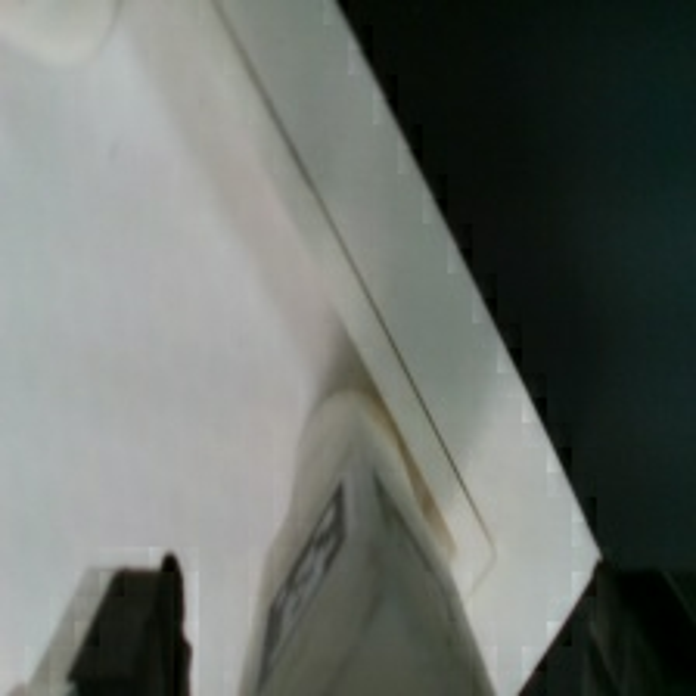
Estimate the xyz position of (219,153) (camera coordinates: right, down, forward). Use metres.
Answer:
(-0.038, -0.030, 0.140)

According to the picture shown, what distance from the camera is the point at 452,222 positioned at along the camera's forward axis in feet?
0.477

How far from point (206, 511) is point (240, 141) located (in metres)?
0.063

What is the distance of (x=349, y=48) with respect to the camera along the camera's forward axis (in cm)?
11.4

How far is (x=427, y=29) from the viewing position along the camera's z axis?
0.140 metres

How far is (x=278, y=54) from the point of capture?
115mm

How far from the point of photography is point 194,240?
0.142 metres

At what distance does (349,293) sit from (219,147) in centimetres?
4.9

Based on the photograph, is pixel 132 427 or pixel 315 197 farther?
pixel 132 427

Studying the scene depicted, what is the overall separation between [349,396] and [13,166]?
0.333 feet

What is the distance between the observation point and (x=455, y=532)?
125 mm

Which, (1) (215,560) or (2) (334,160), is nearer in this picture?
(2) (334,160)

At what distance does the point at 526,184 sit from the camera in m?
0.145

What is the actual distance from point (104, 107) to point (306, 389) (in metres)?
0.072

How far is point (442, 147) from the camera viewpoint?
143 millimetres

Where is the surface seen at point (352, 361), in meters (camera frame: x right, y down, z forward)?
(0.000, 0.003, 0.147)

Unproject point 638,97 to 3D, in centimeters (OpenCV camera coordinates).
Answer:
(8.4, -4.0, 14.5)

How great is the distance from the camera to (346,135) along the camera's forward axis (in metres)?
0.115

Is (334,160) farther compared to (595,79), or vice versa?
(595,79)

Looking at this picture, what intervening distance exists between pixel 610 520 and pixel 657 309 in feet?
0.129
